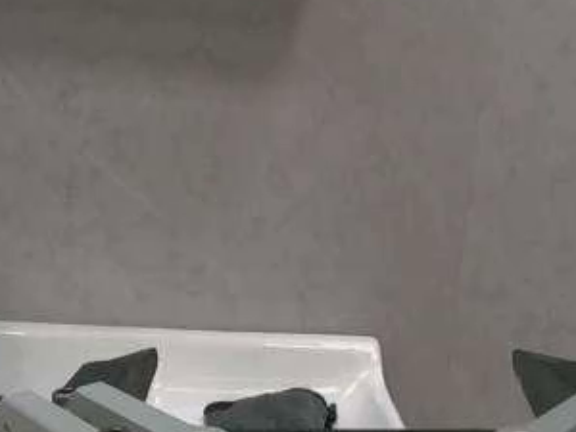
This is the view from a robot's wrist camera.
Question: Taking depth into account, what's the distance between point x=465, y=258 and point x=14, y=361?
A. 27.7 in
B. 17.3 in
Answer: B

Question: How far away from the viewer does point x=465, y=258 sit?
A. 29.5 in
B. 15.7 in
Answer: A

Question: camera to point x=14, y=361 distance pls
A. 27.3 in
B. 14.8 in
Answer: A

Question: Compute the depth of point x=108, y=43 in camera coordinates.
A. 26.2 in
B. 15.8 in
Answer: A

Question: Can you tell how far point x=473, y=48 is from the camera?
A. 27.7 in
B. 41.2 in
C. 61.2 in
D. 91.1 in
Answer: A

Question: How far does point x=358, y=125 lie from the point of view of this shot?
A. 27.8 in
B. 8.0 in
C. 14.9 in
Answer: A

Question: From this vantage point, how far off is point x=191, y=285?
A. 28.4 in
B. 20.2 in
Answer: A

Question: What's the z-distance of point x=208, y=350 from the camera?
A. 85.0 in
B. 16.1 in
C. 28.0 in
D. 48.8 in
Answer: C

